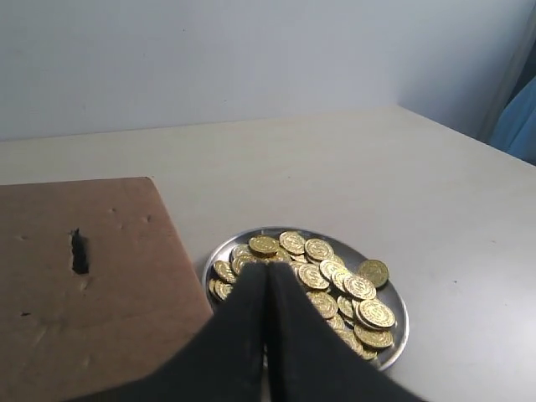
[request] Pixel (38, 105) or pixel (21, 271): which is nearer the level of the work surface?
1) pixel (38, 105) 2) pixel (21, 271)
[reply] 1
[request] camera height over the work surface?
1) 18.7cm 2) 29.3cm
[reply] 2
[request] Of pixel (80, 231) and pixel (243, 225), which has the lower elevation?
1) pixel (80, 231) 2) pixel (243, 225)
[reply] 2
